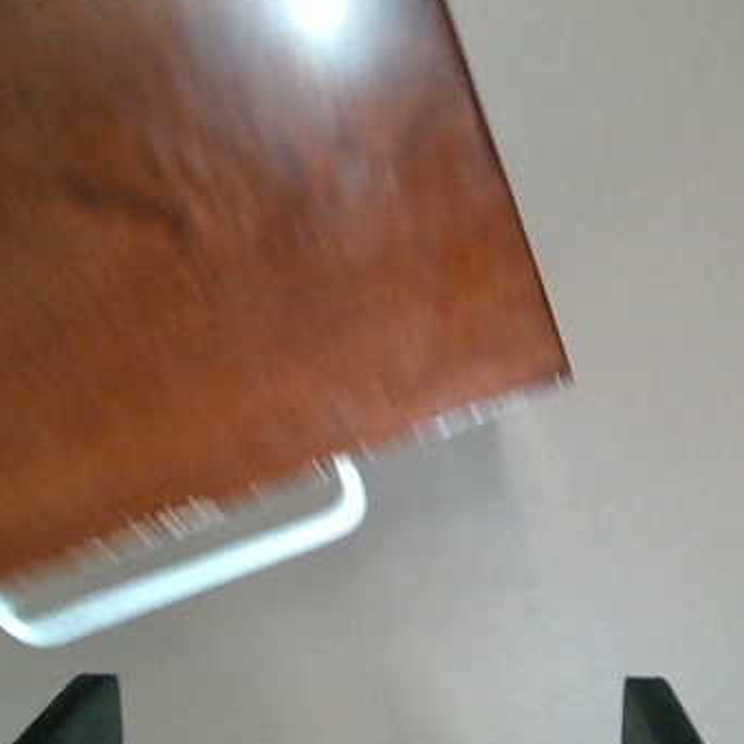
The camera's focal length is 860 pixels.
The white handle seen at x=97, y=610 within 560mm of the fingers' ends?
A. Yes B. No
A

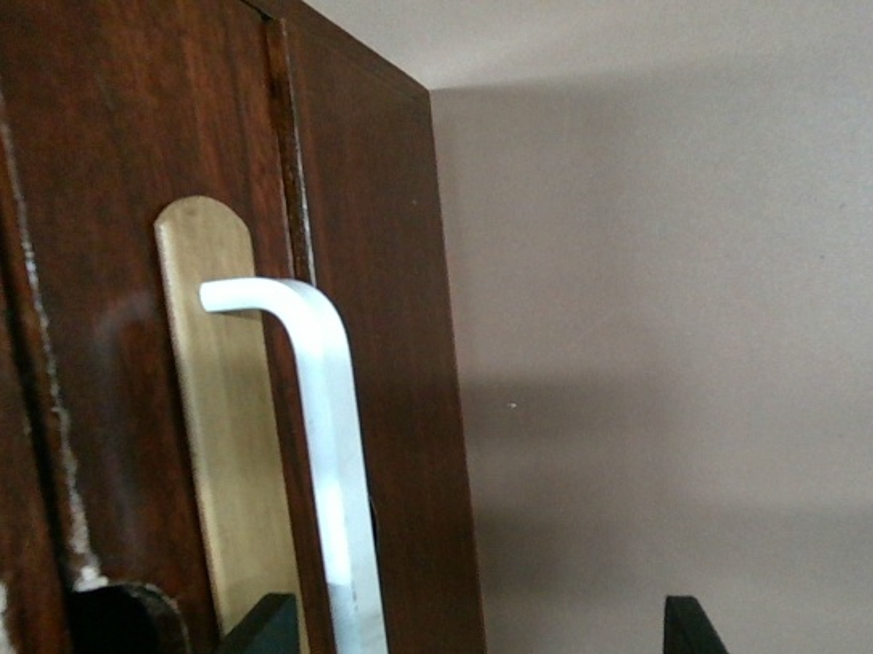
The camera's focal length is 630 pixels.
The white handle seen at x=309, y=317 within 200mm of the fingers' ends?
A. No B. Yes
B

